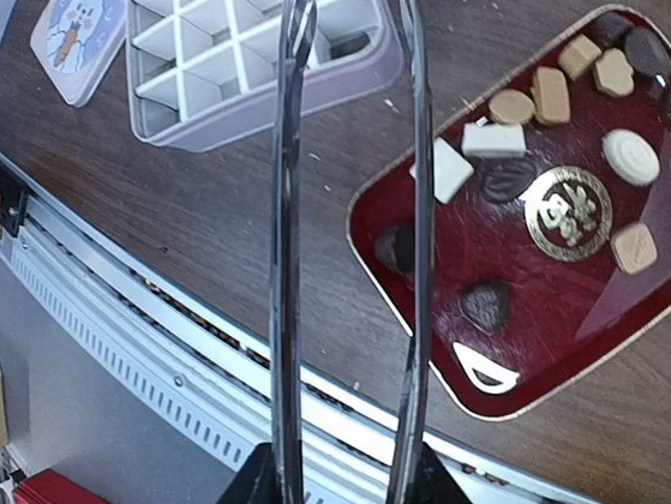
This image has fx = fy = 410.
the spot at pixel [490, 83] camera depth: 23 centimetres.
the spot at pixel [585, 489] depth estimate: 22 centimetres.
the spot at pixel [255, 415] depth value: 30 centimetres.
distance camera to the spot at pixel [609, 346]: 20 centimetres.
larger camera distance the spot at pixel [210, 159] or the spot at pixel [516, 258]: The spot at pixel [210, 159].
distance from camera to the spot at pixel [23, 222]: 40 centimetres.
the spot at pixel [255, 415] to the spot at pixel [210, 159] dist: 20 centimetres.
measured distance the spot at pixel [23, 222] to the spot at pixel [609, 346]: 59 centimetres.
